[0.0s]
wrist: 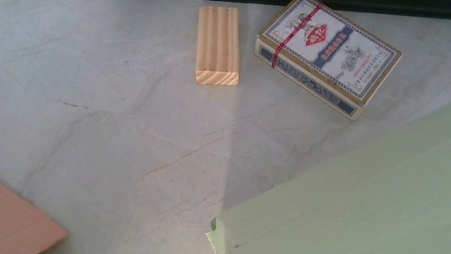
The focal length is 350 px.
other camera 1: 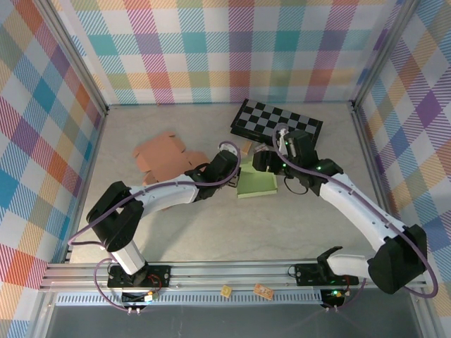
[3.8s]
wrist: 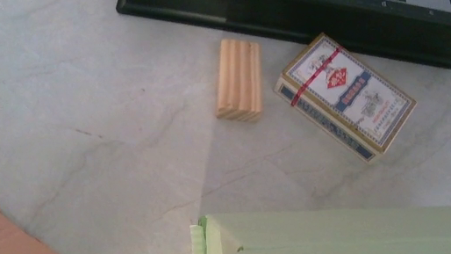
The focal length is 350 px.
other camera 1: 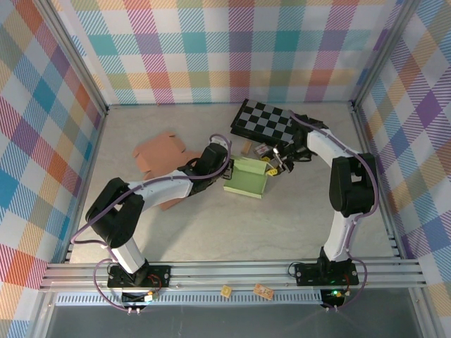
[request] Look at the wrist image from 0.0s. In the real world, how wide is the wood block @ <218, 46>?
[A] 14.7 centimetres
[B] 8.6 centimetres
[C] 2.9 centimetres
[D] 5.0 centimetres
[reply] [C] 2.9 centimetres
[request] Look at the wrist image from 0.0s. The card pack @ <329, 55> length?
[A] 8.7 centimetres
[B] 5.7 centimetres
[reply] [A] 8.7 centimetres
